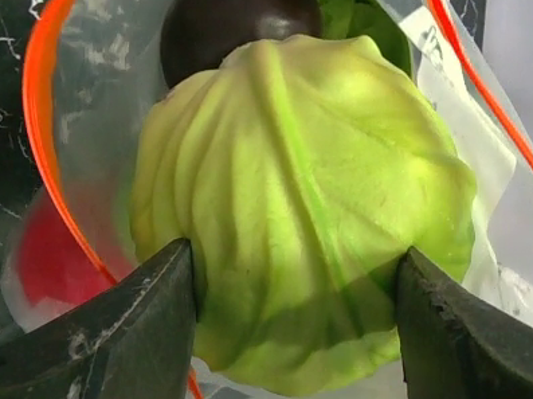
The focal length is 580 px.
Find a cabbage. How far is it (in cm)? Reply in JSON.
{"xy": [304, 173], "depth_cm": 13.0}
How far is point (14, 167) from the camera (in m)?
0.332
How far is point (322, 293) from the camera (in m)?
0.132
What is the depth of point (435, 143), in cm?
14.2
